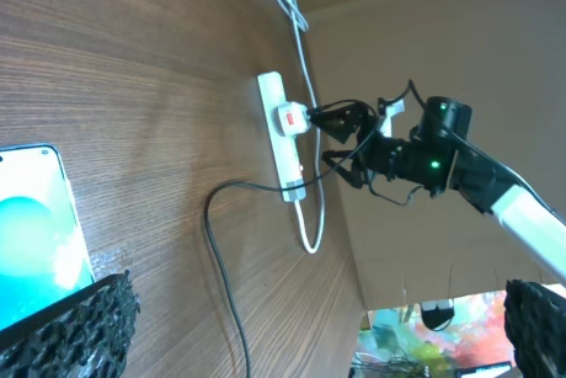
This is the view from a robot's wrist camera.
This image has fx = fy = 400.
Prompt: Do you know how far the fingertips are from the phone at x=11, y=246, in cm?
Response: 19.5 centimetres in a straight line.

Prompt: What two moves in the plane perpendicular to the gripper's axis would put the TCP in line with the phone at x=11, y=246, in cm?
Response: Shift 16.2 centimetres to the left and 5.9 centimetres down.

